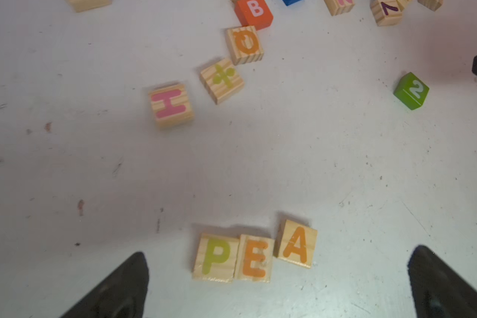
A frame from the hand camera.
Moving straight along its axis, the tool tip reaches the level of the block after 8 cm.
Compared with the fingertips, the block sits off to the side by 2 cm right.
